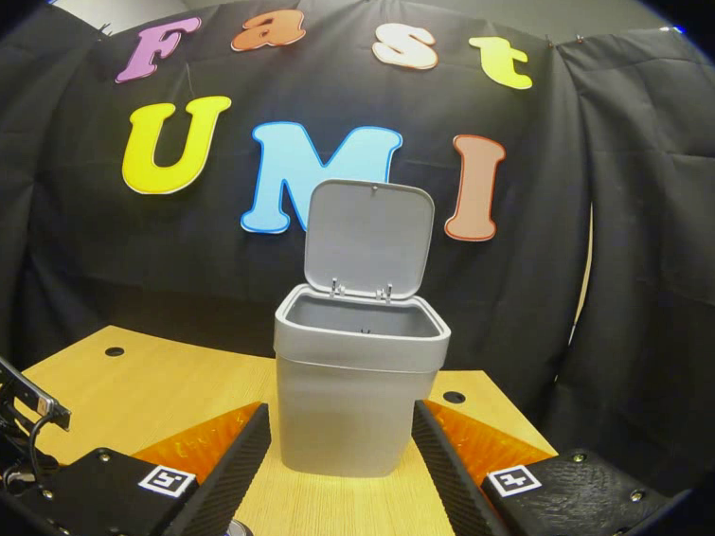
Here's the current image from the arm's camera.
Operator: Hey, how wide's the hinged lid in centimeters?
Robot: The span of the hinged lid from edge to edge is 18.6 centimeters.
